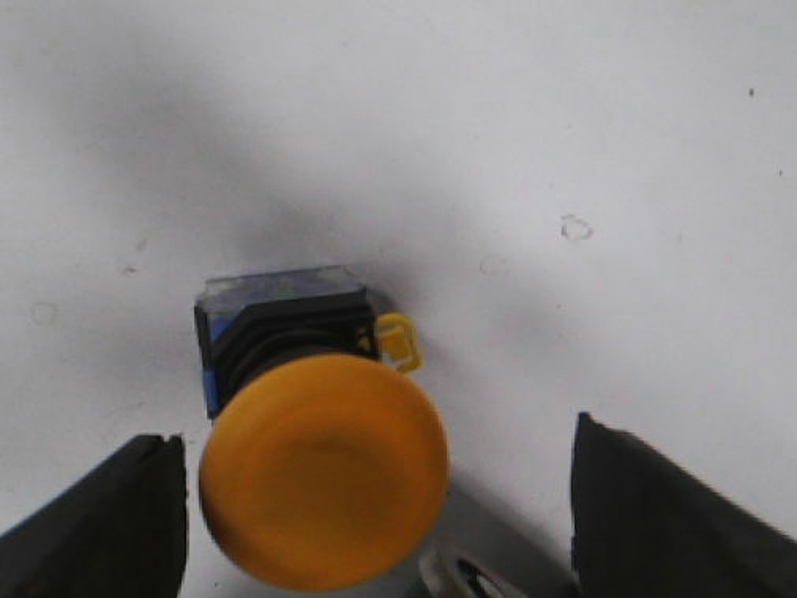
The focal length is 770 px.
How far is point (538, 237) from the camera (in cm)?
19.6
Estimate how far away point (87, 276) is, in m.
0.173
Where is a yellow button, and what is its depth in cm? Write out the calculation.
Location: (324, 467)
Edges: (201, 473), (447, 473)
Size in the image = 447 - 201 = 246 px
Physical size ~ 3.8 cm
Depth = focal length * physical size / size in the image = 770 * 3.8 / 246 = 11.9 cm
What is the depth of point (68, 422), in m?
0.181
